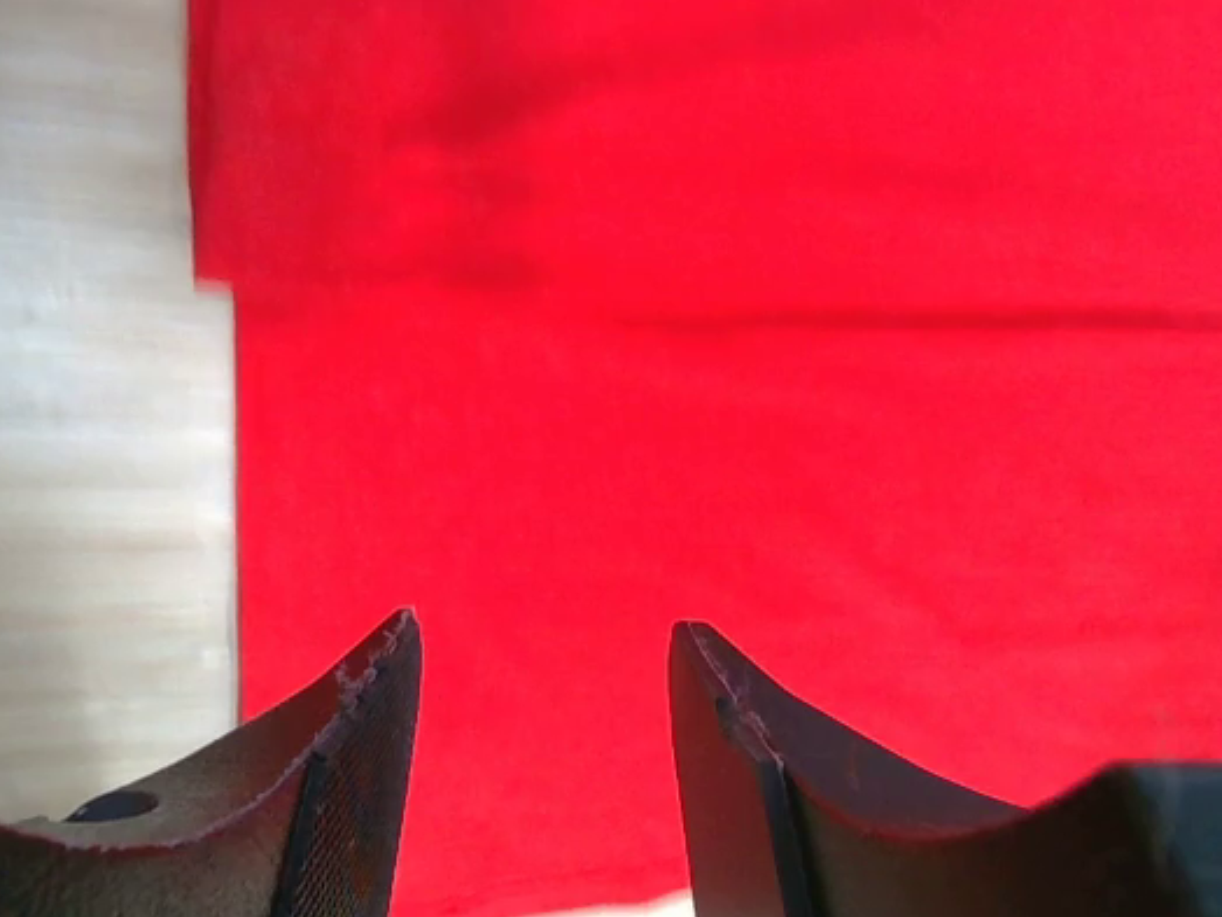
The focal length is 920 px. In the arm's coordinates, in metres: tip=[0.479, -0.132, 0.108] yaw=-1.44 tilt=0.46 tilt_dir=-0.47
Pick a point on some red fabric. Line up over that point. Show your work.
Red fabric: at (845, 316)
Where the gripper would land: (452, 424)
Gap right in the picture ≈ 0.103 m
Gap up in the picture ≈ 0.021 m
Picture right, in the arm's axes = (cos(yaw), sin(yaw)) = (cos(-1.44), sin(-1.44)) = (0.130, -0.991)
Picture up, in the arm's axes = (-sin(yaw), cos(yaw)) = (0.991, 0.130)
Move = gap right × picture right + gap up × picture up = 0.103 × (0.130, -0.991) + 0.021 × (0.991, 0.130) = (0.034, -0.099) m
Goal = tip + move = (0.479, -0.132) + (0.034, -0.099) = (0.513, -0.231) m
Distance to move = √(0.034² + (-0.099)²) = 0.105 m
Lined up before the move (within 0.02 m)? 0.105 ≥ 0.02, so no
